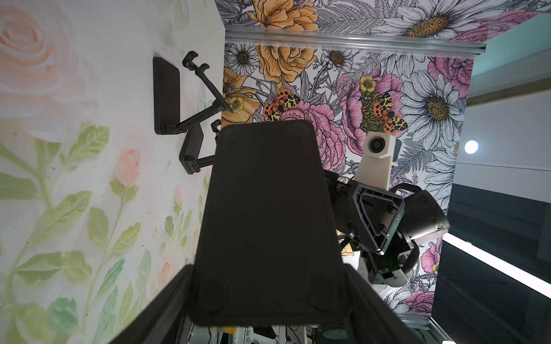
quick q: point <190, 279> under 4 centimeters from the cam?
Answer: no
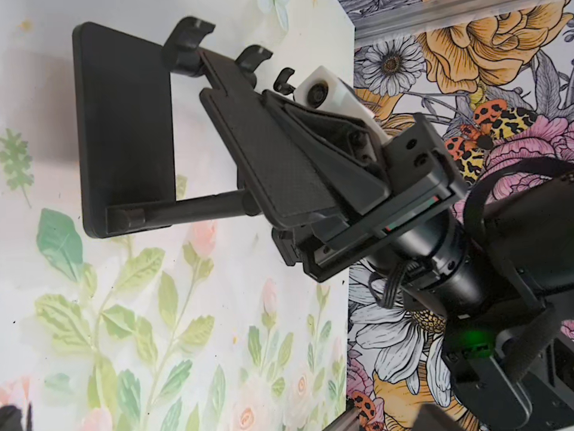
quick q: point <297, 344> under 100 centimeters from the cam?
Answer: yes
